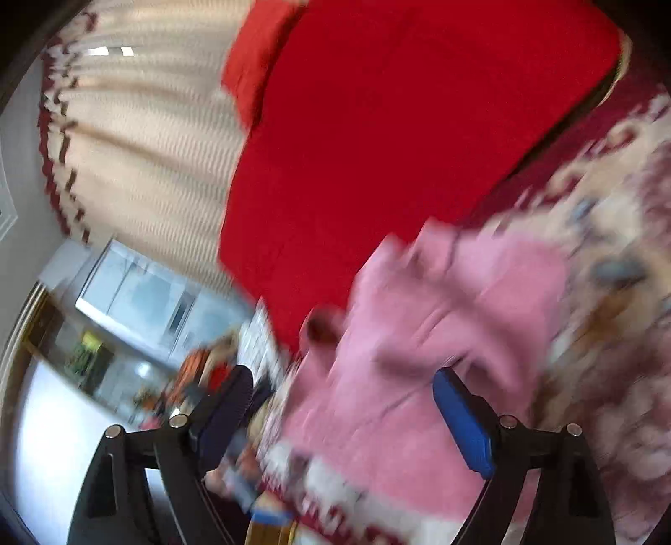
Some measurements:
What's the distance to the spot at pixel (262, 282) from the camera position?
about 84.2 centimeters
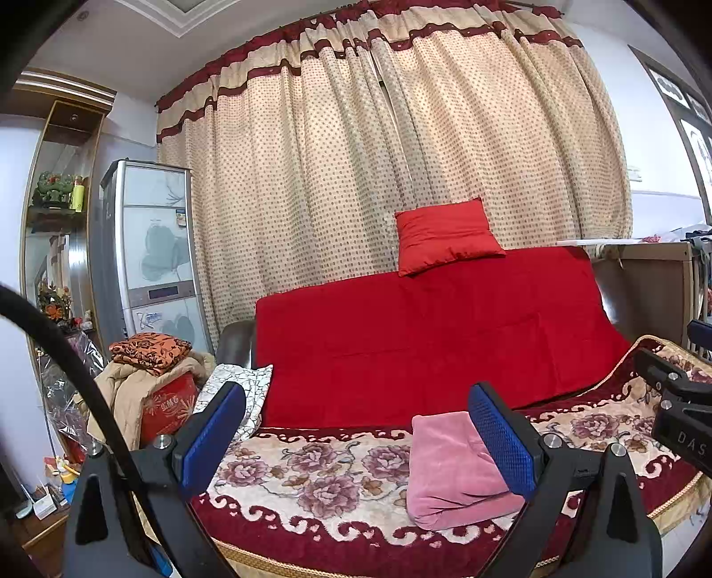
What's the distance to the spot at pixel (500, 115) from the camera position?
about 90.7 centimeters
